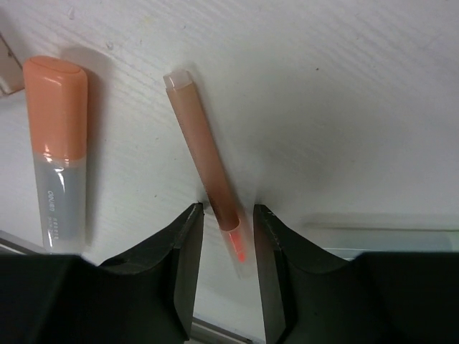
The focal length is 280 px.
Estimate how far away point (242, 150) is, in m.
0.132
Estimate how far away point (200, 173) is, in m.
0.138
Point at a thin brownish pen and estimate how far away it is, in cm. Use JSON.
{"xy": [204, 143], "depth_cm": 12.8}
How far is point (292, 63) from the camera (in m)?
0.111
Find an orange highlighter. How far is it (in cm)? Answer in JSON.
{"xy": [56, 143], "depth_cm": 12.1}
